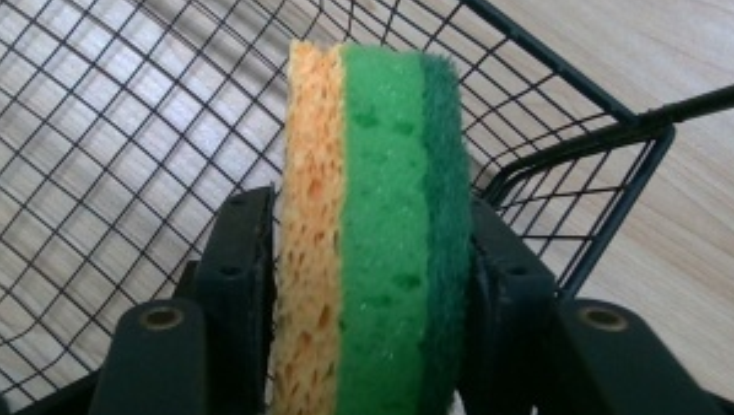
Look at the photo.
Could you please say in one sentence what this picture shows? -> The picture shows a gripper holding a layered tan and green sponge over a dark wire basket.
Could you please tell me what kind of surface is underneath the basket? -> A light, wood-look surface.
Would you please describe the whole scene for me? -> A sponge with tan, bright green and dark green layers is held upright between two dark gripper jaws. Behind it is a dark wire mesh basket. A pale surface with a wood-grain look can be seen through and beside the mesh.
what depth is the sponge at <374, 271> at
Roughly is fine. -> 3 inches
Estimate the distance from the camera to the spot at pixel <18, 35>. Roughly is fine. -> 7 inches
Are the camera and the spot at pixel <632, 153> separated by more than 4 inches? Reply YES or NO. -> YES
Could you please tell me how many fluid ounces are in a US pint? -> There are 16 US fluid ounces in a US pint.
What is the distance between the camera and the spot at pixel <192, 94>? Roughly is fine. -> 7 inches
